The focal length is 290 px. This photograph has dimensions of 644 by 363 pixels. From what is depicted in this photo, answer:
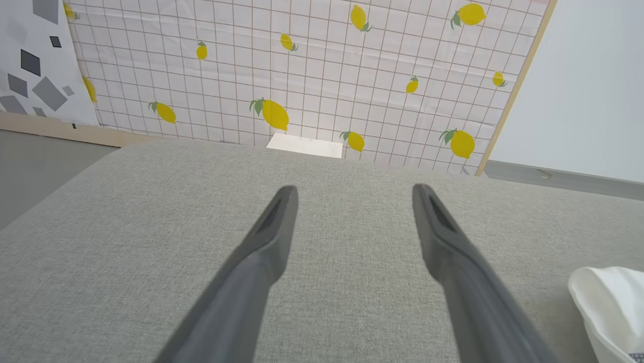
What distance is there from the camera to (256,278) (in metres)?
0.079

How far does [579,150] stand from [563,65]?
36.5 centimetres

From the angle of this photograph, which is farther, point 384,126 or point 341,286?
point 384,126

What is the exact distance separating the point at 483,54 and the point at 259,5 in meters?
0.608

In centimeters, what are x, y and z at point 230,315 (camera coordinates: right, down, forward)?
(-2.1, 3.0, 6.7)

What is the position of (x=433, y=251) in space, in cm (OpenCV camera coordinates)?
(3.4, 2.2, 8.7)

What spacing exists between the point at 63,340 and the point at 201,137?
854 millimetres

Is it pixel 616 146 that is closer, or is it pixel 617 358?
pixel 617 358

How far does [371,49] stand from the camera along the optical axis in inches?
30.19

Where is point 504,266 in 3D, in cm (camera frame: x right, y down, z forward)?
(16.9, 7.9, 25.6)

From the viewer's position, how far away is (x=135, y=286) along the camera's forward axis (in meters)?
0.219

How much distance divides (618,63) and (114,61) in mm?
1590

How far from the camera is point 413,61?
2.532 feet

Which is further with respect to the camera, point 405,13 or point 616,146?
point 616,146

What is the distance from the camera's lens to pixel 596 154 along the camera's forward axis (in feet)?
3.358

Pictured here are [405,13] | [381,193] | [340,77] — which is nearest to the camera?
[381,193]

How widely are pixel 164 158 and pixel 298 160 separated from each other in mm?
170

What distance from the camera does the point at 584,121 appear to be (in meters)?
0.961

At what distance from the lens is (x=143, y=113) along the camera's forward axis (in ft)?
3.112

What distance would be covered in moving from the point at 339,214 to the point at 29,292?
0.816ft

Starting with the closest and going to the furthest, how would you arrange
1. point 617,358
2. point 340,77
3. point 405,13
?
1. point 617,358
2. point 405,13
3. point 340,77

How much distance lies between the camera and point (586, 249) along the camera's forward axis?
0.285 m

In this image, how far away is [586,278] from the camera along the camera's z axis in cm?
19.1
